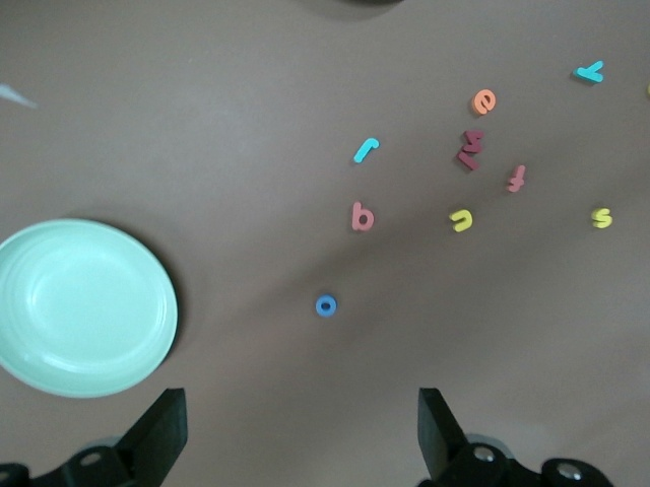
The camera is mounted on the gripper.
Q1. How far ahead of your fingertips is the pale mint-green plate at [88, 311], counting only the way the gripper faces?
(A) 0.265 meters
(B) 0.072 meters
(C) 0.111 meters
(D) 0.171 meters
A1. A

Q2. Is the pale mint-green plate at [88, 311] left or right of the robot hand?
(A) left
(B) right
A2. A

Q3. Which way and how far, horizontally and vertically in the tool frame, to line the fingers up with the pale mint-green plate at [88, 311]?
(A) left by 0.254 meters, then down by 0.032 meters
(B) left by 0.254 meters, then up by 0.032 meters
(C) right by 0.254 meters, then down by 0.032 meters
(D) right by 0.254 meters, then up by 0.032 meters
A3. A

